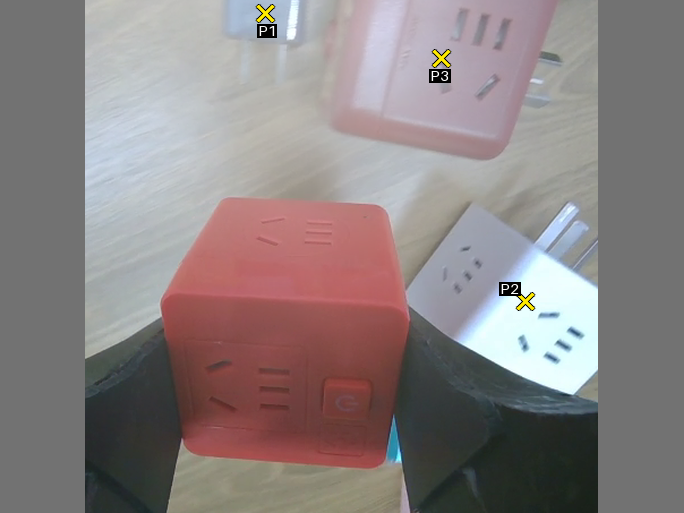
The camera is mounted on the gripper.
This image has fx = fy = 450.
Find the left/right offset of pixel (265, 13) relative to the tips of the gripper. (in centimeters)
0.8 cm to the left.
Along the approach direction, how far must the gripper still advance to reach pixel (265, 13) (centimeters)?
7.7 cm.
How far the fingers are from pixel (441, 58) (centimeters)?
9.1 cm.
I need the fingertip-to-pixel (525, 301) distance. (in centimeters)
8.4 cm.
